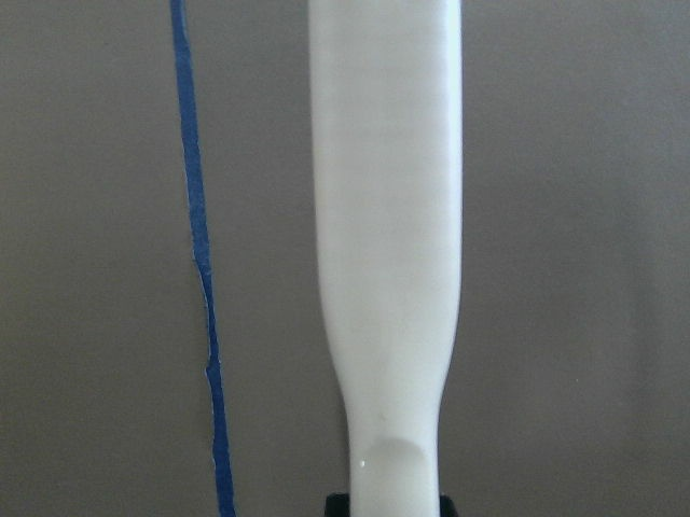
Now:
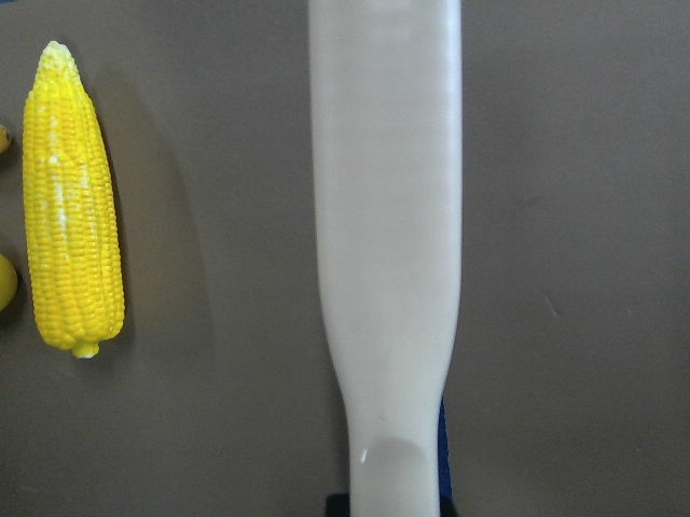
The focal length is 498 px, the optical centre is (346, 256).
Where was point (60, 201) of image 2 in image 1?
out of view
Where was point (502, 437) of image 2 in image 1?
[292, 476]
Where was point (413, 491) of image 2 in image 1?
moved
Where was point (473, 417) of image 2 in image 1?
[260, 451]
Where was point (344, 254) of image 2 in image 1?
moved
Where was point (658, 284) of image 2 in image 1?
hidden
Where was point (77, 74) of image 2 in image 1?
out of view
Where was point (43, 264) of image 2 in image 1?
out of view
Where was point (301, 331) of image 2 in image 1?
[74, 349]
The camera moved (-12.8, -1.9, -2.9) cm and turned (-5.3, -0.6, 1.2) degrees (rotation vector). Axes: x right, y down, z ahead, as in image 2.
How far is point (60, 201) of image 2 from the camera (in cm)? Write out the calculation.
In image 1: out of view, so can't triangulate
Depth by eye: about 28.6 cm
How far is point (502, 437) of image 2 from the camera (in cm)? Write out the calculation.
In image 1: (292, 476)
Lens distortion: small
Without the rotation = (292, 476) rotated by (5.3, 0.6, -1.2) degrees = (303, 424)
Disparity in x = 303 - 502 = -199 px
Pixels from centre = 303 - 346 = -43 px
Depth = (focal length * move right - pixels from centre * move ahead) / disparity = (498 * (-12.8) - (-43) * (-2.9)) / (-199) = (-6374.4 - 124.7) / (-199) = -6499.1 / (-199) = 32.7 cm
